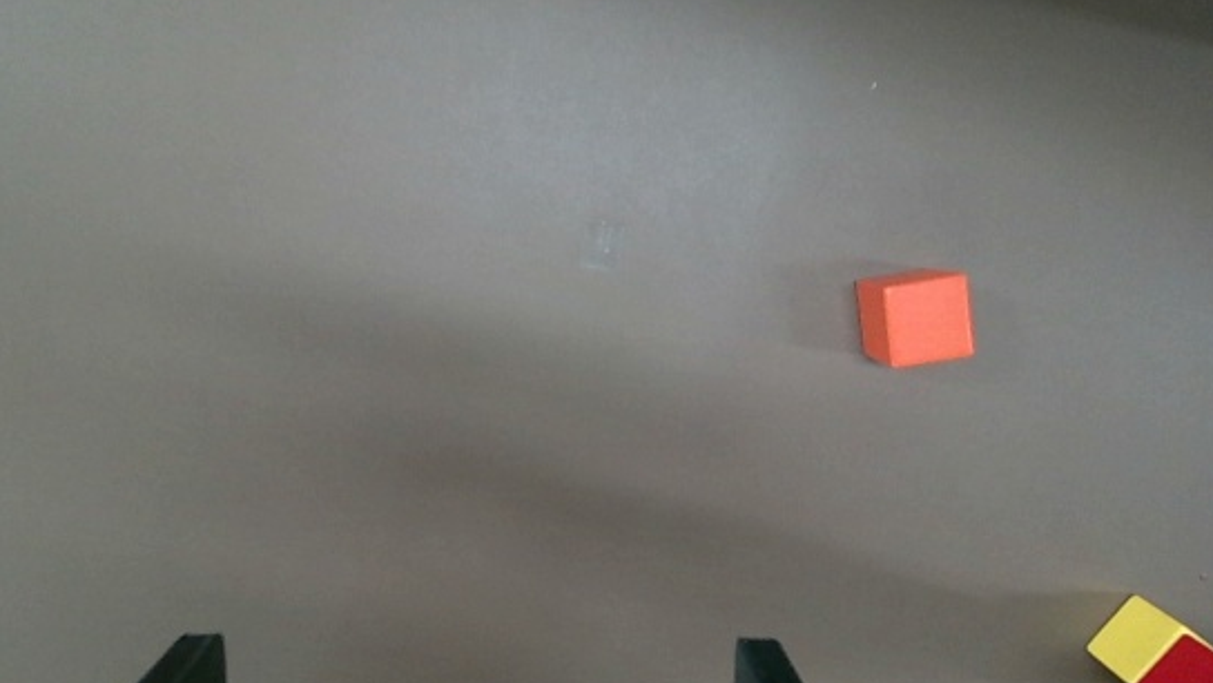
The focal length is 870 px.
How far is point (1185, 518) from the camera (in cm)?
56.5
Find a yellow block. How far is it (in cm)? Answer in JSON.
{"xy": [1138, 635], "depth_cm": 55.0}
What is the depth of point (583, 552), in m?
0.576
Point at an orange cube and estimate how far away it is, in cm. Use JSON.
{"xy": [915, 315], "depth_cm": 50.5}
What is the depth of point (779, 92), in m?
0.535
